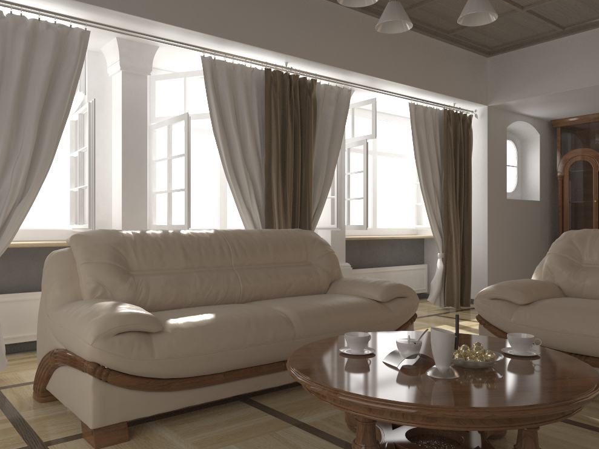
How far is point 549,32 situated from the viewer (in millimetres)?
5484

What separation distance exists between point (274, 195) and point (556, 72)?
133 inches

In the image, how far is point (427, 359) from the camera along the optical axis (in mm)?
2104

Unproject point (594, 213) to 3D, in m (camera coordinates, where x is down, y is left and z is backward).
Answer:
(-0.14, -3.64, -6.62)

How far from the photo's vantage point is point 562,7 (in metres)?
4.87

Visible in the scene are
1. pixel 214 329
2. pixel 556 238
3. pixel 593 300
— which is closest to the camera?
pixel 214 329

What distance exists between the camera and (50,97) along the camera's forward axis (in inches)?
135

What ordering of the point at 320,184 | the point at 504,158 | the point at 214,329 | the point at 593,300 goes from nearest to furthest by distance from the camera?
the point at 214,329
the point at 593,300
the point at 320,184
the point at 504,158

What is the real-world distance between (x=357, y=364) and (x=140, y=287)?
1.35m

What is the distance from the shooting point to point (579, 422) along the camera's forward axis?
2507mm

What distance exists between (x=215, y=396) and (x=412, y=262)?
14.9ft

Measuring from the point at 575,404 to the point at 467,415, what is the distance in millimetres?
363

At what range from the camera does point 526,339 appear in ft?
7.06

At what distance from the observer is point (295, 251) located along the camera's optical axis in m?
3.64

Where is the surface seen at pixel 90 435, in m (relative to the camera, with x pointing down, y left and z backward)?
(0.88, 0.87, -2.24)

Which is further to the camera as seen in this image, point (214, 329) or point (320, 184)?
point (320, 184)

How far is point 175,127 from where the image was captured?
481 cm

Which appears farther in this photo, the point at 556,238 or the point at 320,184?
the point at 556,238

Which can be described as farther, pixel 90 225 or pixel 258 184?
pixel 258 184

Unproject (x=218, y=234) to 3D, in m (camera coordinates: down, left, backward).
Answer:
(0.06, 0.51, -3.39)

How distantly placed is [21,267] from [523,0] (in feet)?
15.3

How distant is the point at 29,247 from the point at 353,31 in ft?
10.6

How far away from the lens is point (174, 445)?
224 centimetres
